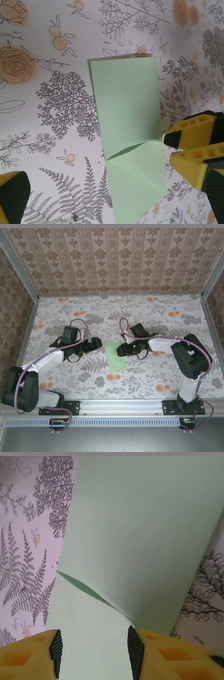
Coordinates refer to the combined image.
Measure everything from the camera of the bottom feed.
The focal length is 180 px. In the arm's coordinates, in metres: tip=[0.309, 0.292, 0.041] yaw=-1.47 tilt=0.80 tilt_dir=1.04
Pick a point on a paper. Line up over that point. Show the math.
Paper: at (143, 526)
Going straight down, the gripper lands at: (123, 623)
Error right in the picture ≈ 0.015 m
Error up in the picture ≈ 0.059 m
Picture right, in the arm's axes = (cos(yaw), sin(yaw)) = (cos(-1.47), sin(-1.47)) = (0.101, -0.995)
Picture up, in the arm's axes = (-sin(yaw), cos(yaw)) = (0.995, 0.101)
Move = error right * picture right + error up * picture up = 0.015 * (0.101, -0.995) + 0.059 * (0.995, 0.101) = (0.060, -0.009) m
Target = tip + move = (0.309, 0.292) + (0.060, -0.009) = (0.369, 0.283) m
Distance to move = sqrt(0.060^2 + (-0.009)^2) = 0.061 m
Lined up to begin with (within 0.02 m)? 0.061 >= 0.02, so no
